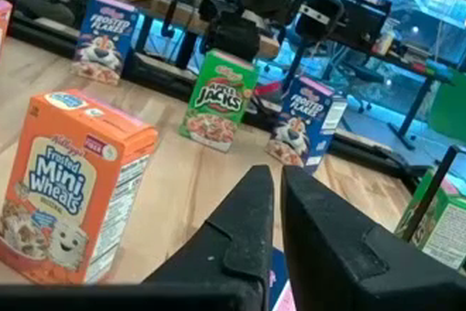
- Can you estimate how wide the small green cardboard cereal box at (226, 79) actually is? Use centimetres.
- 7.0 cm
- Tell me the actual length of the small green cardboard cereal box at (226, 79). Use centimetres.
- 12.4 cm
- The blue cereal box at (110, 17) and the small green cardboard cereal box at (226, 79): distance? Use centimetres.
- 20.1 cm
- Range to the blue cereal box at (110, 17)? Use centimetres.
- 66.1 cm
